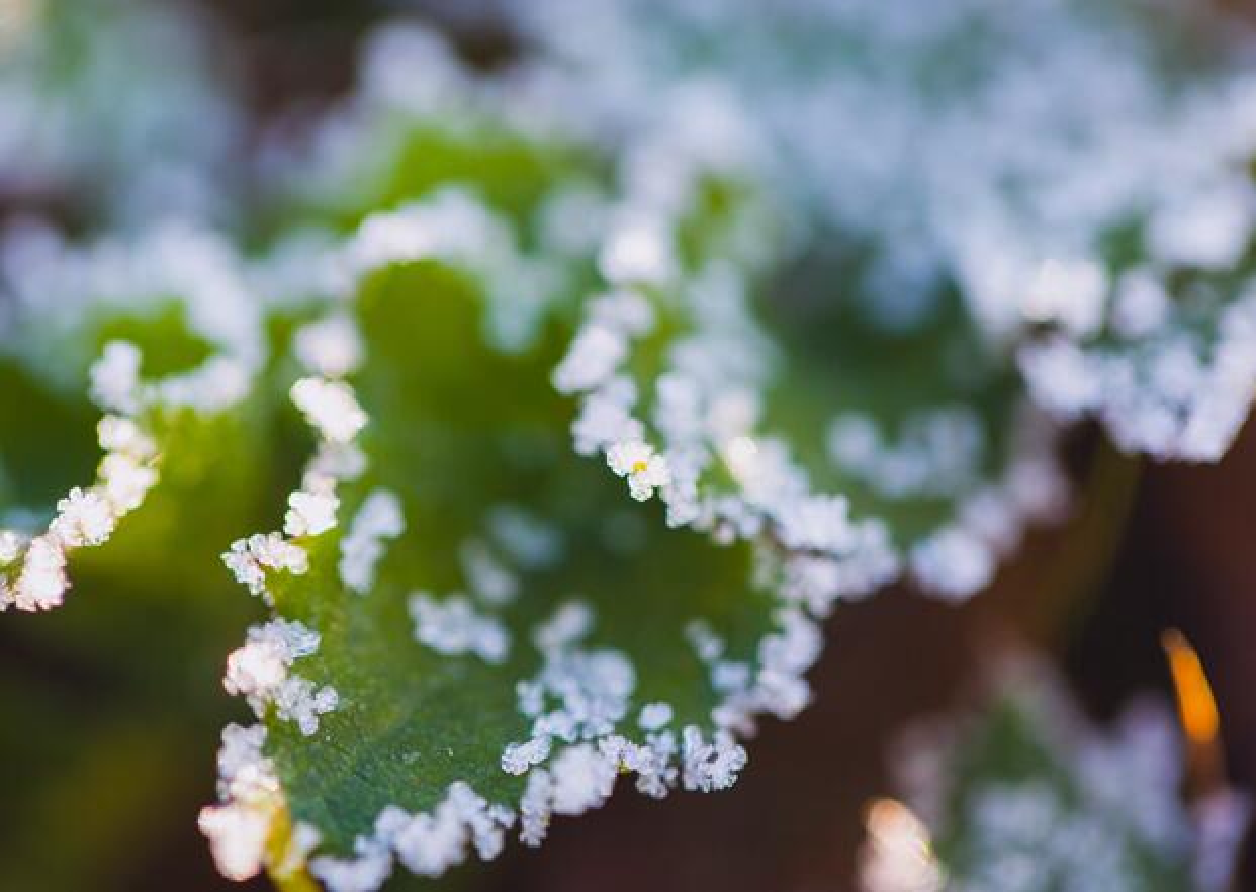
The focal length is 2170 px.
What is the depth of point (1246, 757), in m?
0.08
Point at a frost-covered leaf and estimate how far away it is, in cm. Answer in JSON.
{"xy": [797, 403], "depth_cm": 8.3}
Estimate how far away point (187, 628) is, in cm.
8.4
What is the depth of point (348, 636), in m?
0.07
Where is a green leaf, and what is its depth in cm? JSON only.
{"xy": [476, 613], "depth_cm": 7.4}
